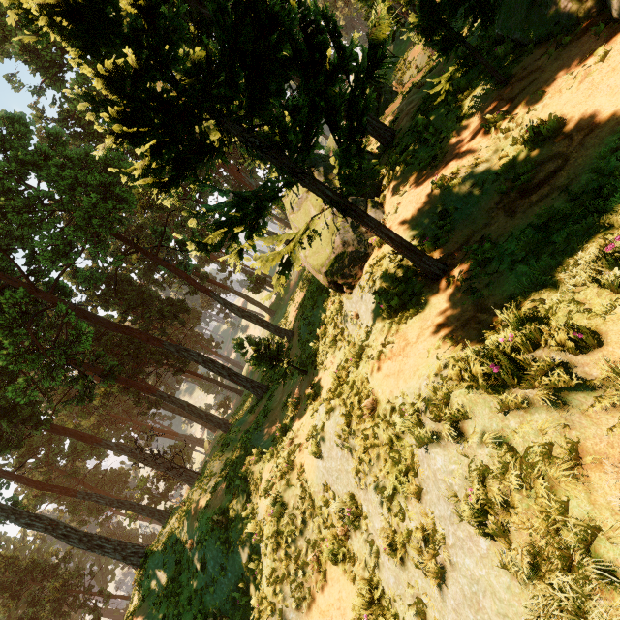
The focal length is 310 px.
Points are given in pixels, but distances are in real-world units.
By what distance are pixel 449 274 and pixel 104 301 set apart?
38.2 meters

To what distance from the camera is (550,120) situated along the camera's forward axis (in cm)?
584

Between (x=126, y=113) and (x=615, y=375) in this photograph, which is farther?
(x=126, y=113)

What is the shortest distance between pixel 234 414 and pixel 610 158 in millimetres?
34554

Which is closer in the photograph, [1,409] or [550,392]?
[550,392]

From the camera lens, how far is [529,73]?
709 cm

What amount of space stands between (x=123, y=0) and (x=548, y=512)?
6933mm

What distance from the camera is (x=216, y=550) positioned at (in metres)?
12.5

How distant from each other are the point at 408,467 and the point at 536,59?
9346 mm

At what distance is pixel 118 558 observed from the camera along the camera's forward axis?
16.5 metres

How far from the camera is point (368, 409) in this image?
21.5ft

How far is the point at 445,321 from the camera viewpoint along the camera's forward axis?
19.5ft

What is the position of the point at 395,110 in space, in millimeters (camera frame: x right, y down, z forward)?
(3688, -8564, 13336)

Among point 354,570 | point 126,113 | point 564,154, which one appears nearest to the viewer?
point 126,113

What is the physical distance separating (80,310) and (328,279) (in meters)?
15.6

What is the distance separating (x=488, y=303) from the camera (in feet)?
17.4

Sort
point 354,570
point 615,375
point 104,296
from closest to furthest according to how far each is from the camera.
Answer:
point 615,375 < point 354,570 < point 104,296

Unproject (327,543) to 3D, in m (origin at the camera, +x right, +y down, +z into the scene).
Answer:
(0.45, 5.87, 7.78)

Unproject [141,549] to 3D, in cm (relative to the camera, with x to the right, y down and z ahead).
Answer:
(-918, 1310, 1694)

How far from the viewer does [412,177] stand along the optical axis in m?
9.52

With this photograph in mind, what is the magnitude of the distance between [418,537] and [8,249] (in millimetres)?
25123

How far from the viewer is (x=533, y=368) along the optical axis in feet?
11.4

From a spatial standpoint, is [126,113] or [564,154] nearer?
[126,113]
